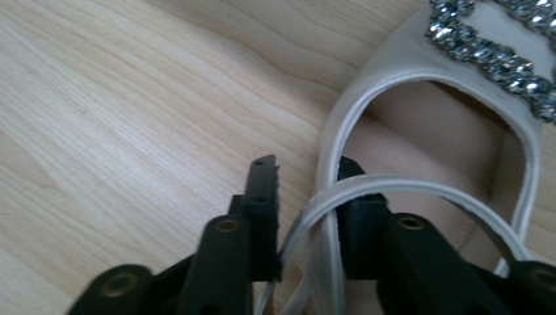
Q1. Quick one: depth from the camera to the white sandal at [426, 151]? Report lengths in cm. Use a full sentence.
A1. Looking through the camera, the white sandal at [426, 151] is about 13.2 cm away.

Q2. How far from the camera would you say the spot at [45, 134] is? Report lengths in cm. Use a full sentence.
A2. The depth of the spot at [45, 134] is 13.6 cm.

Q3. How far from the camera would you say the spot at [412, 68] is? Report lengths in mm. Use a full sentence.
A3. The depth of the spot at [412, 68] is 88 mm.

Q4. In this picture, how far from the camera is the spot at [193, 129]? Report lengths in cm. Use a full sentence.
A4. The distance from the camera to the spot at [193, 129] is 13.4 cm.

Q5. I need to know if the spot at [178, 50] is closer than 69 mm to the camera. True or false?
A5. false

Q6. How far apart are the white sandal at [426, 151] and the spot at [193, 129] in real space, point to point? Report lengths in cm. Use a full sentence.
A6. The direct distance between the white sandal at [426, 151] and the spot at [193, 129] works out to 11.0 cm.

